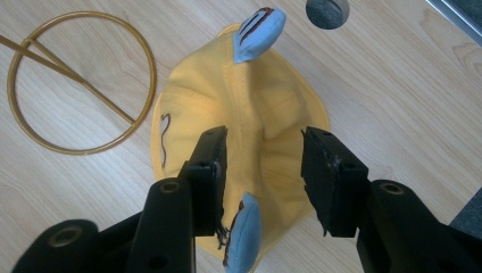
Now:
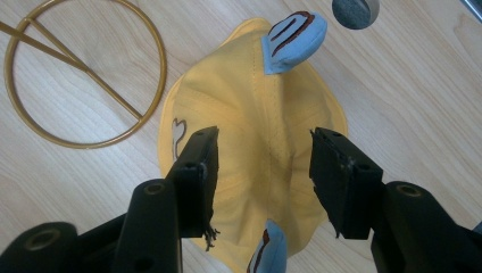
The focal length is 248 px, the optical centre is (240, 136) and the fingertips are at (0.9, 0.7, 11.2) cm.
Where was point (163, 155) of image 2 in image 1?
[155, 155]
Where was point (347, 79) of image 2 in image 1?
[325, 74]
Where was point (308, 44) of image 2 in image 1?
[268, 32]
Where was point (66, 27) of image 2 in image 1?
[63, 45]
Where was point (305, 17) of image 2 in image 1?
[265, 11]
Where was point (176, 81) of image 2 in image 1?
[165, 85]
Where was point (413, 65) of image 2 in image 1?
[386, 58]
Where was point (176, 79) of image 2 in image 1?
[165, 84]
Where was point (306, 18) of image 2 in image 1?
[266, 12]
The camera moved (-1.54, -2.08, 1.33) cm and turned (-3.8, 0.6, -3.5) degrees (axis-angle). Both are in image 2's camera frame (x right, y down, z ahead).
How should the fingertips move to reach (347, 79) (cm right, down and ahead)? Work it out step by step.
In image 1: (325, 74)
Lens distortion: small
Without the rotation = (325, 74) rotated by (3.8, -0.6, 3.5) degrees = (328, 62)
Parallax in x = 328 − 347 = -19 px
Pixels from centre = 328 − 240 = 88 px
Depth = (focal length × move right − pixels from centre × move ahead) / parallax = (248 × (-1.54) − 88 × 1.33) / (-19) = (-381.92 − 117.04) / (-19) = -498.96 / (-19) = 26.3 cm
Right of the camera = (x − centre x) × depth / focal length = (347 − 240) × 26.3 / 248 = 11.3 cm
Down from the camera = (y − centre y) × depth / focal length = (79 − 136) × 26.3 / 248 = -6.0 cm
Offset = (right, down, depth) − fingertips = (11.3, -6.0, 26.3) − (0.9, 0.7, 11.2) = (10.4, -6.7, 15.1) cm
If I closed now, would that point be between the fingertips? no
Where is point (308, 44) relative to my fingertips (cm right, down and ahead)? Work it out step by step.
In image 1: (268, 32)
Lens distortion: small
Without the rotation = (268, 32) rotated by (3.8, -0.6, 3.5) degrees = (273, 14)
Parallax in x = 273 − 308 = -35 px
Pixels from centre = 273 − 240 = 33 px
Depth = (focal length × move right − pixels from centre × move ahead) / parallax = (248 × (-1.54) − 33 × 1.33) / (-35) = (-381.92 − 43.89) / (-35) = -425.81 / (-35) = 12.2 cm
Right of the camera = (x − centre x) × depth / focal length = (308 − 240) × 12.2 / 248 = 3.3 cm
Down from the camera = (y − centre y) × depth / focal length = (44 − 136) × 12.2 / 248 = -4.5 cm
Offset = (right, down, depth) − fingertips = (3.3, -4.5, 12.2) − (0.9, 0.7, 11.2) = (2.4, -5.2, 1.0) cm
If I closed now, would that point be between the fingertips? no
